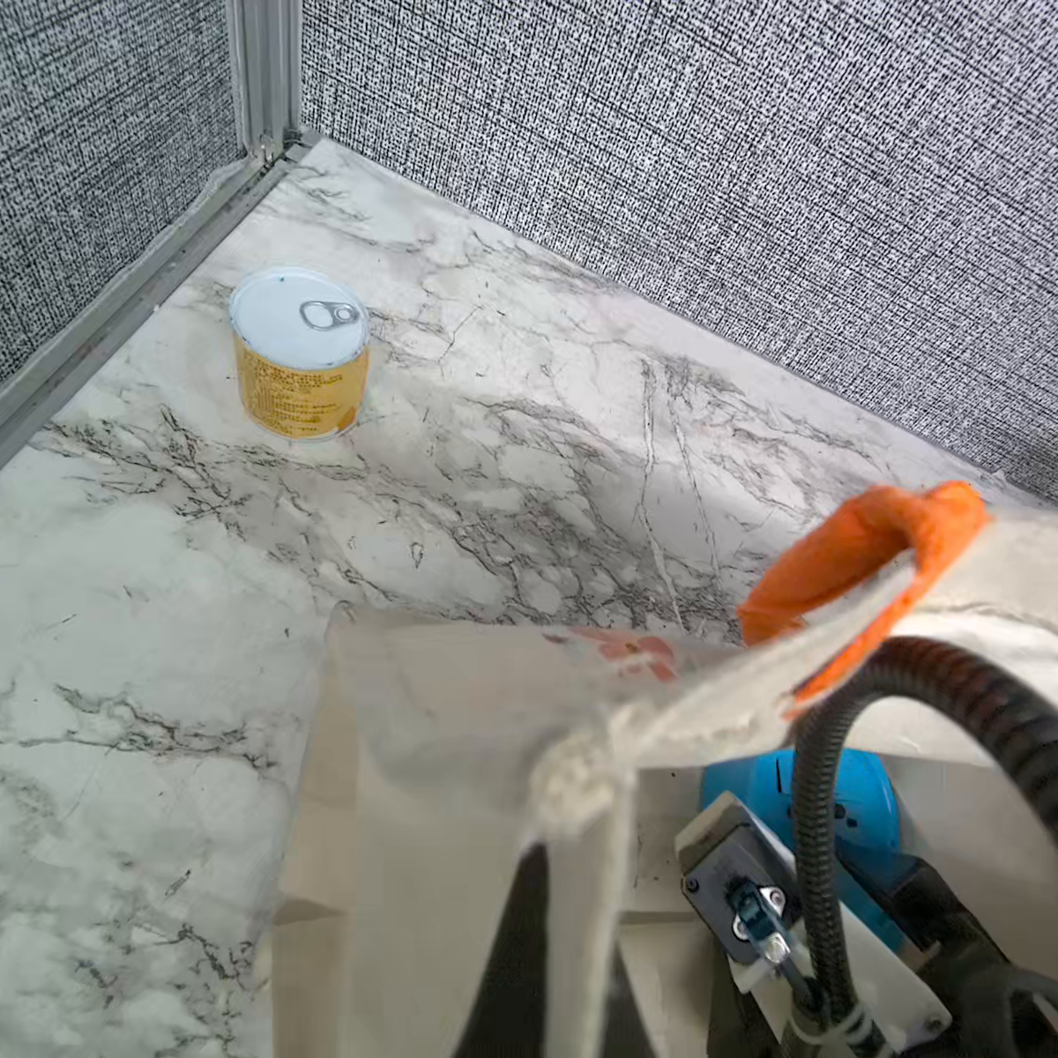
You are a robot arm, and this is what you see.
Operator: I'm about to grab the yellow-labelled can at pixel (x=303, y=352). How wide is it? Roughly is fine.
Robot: I'd put it at 70 mm.
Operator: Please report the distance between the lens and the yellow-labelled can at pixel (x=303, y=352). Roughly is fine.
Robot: I'd estimate 324 mm.
